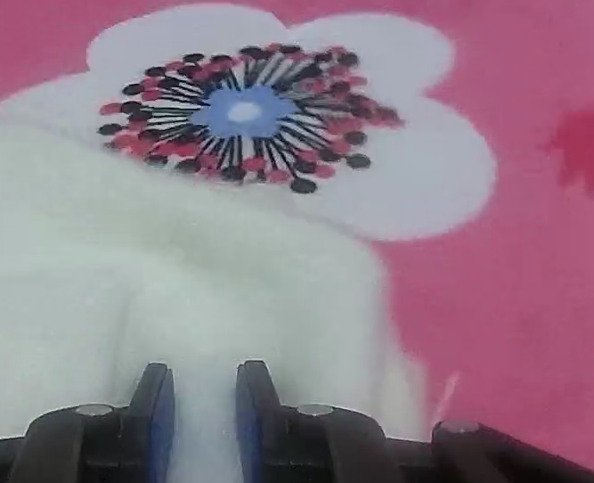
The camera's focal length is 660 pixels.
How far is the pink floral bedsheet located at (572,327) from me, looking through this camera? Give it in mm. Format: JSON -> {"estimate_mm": 216}
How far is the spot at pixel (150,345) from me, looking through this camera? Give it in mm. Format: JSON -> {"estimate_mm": 130}
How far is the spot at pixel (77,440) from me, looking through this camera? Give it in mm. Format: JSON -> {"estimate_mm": 81}
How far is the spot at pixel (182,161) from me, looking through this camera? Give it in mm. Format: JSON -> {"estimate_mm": 269}
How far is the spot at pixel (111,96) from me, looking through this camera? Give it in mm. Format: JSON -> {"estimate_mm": 304}
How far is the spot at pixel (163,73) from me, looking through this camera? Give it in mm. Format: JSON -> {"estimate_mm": 320}
